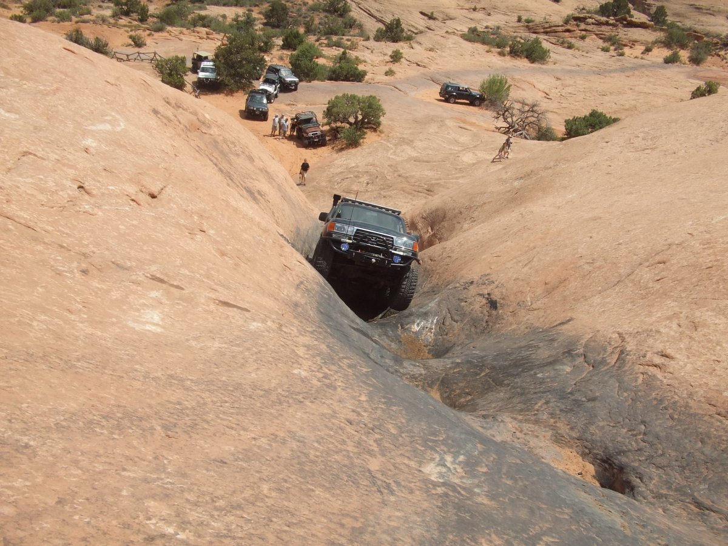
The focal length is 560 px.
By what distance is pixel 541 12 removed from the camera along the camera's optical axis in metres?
72.1

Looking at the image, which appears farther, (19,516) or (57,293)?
(57,293)

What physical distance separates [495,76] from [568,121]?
29.8 ft

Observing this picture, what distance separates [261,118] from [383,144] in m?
9.00

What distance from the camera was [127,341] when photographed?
4051 millimetres

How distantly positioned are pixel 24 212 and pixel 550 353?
595cm

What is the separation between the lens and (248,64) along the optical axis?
3641cm

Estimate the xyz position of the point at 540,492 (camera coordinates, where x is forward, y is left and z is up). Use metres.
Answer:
(4.16, -1.32, -1.65)

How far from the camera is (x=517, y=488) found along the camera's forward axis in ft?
13.5

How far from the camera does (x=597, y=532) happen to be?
12.7 ft

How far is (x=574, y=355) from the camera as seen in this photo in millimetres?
6777

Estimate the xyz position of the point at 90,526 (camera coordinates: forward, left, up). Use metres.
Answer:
(2.38, 1.18, -1.09)

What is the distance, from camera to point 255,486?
3051mm

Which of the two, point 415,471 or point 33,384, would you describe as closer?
point 33,384

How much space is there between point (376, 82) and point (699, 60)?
32655 mm

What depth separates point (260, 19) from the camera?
58625 millimetres

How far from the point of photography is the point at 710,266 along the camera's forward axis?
735 centimetres

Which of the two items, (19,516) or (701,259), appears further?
(701,259)

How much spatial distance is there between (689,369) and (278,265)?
4.83 m

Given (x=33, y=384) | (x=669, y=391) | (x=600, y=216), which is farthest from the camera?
(x=600, y=216)

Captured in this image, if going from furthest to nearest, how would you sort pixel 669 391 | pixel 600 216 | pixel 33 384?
pixel 600 216, pixel 669 391, pixel 33 384

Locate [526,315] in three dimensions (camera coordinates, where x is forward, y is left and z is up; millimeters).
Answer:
(8656, -2530, -667)

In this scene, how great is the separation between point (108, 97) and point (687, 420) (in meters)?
7.97
